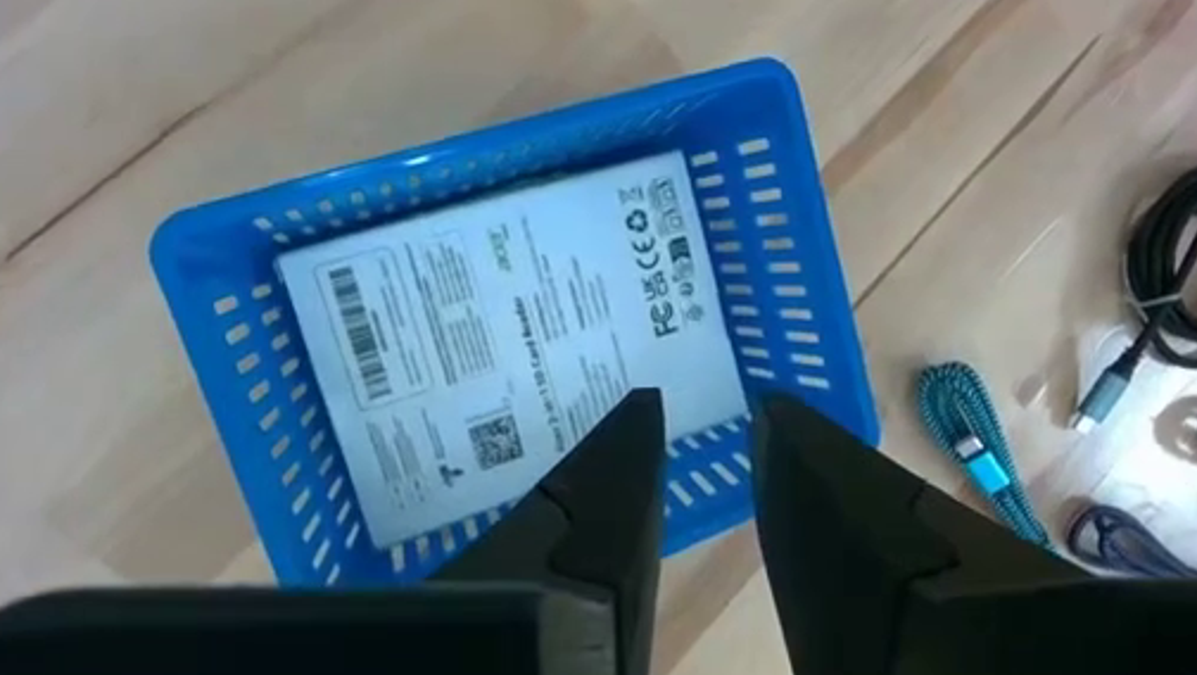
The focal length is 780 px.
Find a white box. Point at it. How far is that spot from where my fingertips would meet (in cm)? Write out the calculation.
Where the fingertips would meet: at (725, 424), depth ≈ 10.9 cm
White box: at (523, 352), depth ≈ 22.7 cm
Forward = object depth − fingertip depth = 22.7 − 10.9 = 11.8 cm
Right of the fingertips ≈ -4.8 cm
Down from the fingertips ≈ -0.1 cm
Total distance = √(forward² + right² + down²) = √(11.8² + (-4.8)² + (-0.1)²) = 12.7 cm
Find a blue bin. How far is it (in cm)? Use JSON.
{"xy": [214, 257], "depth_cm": 17.9}
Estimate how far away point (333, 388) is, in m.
0.214
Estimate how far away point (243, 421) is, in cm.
17.5
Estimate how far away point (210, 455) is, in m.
0.216
